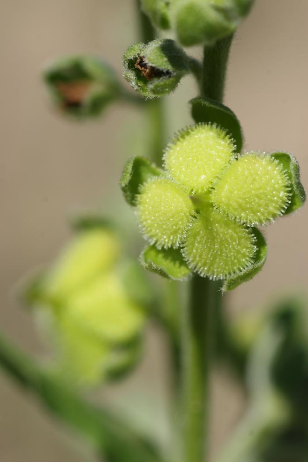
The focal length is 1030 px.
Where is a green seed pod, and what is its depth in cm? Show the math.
Location: (90, 309)
Opposite edges: (83, 220), (96, 384)
Size in pixels = sqrt((96 - 83)^2 + (384 - 220)^2) = 165 px
Physical size: about 1.4 cm
Depth = focal length * physical size / size in pixels = 1030 * 1.4 / 165 = 8.7 cm
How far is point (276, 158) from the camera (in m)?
0.06
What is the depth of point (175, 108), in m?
0.09
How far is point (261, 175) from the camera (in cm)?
5.6
